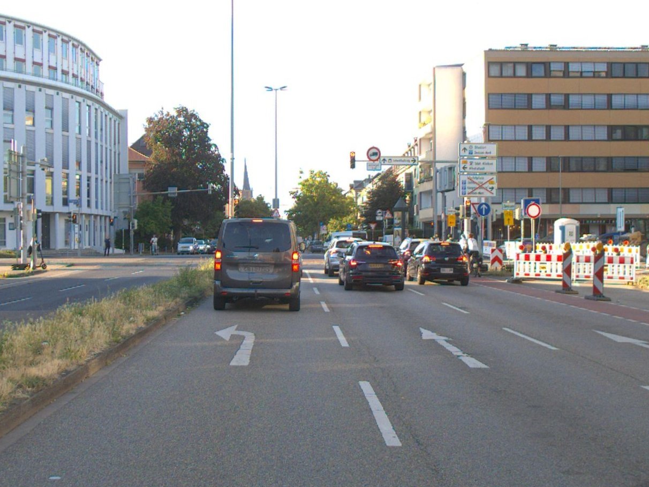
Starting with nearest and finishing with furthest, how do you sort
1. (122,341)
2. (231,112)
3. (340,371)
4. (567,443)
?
(567,443) → (340,371) → (122,341) → (231,112)

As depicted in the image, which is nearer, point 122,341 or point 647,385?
point 647,385

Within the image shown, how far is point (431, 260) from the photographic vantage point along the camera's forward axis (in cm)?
2991

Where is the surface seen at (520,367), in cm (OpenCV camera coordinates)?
(235, 142, 1053)

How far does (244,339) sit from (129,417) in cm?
579

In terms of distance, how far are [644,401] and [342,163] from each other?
36.2 m

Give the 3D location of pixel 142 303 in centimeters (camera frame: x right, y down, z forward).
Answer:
(-345, 109, 1625)

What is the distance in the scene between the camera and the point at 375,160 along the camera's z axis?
44138 millimetres

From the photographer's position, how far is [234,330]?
14291 millimetres

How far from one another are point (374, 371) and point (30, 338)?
4023 mm

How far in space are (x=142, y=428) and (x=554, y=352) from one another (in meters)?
6.81

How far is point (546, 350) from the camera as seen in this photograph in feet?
40.0

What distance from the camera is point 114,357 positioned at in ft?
35.0

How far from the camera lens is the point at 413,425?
720 cm

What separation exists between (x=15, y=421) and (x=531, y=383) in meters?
5.43

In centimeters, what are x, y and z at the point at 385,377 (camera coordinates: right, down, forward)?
(67, 141, 956)

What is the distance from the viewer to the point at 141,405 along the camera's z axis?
25.8 feet

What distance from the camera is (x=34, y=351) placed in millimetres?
9674

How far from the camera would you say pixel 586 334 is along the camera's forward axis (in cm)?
1452

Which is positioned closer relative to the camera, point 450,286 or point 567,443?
point 567,443

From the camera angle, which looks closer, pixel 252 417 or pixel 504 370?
pixel 252 417

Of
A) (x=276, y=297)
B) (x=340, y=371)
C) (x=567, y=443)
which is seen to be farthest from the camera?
(x=276, y=297)

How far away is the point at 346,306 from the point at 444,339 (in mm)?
6453
